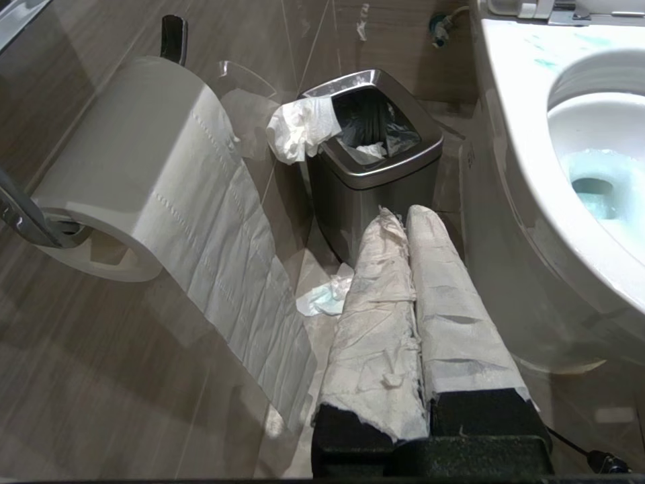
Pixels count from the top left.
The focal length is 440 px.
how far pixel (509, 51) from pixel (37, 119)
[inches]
21.4 in
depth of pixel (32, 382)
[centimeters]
27.9 cm
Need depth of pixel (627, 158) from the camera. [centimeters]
62.4 cm
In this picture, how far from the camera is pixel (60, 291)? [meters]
0.292 m
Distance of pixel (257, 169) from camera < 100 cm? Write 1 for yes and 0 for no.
1
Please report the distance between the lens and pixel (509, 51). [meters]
0.569 m
